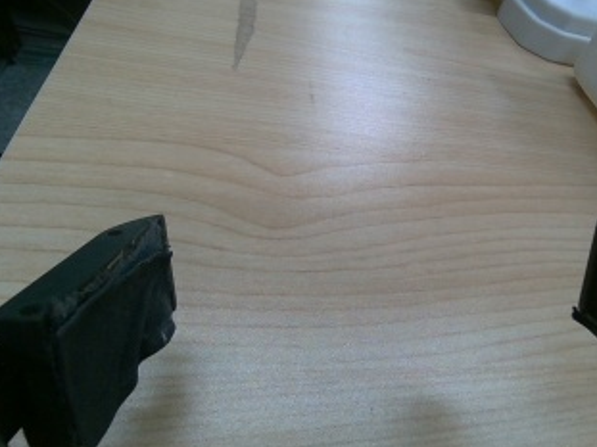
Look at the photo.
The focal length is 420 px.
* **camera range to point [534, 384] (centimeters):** 11
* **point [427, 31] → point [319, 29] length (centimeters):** 7
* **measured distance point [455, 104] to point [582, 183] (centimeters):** 7
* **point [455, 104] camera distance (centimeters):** 19
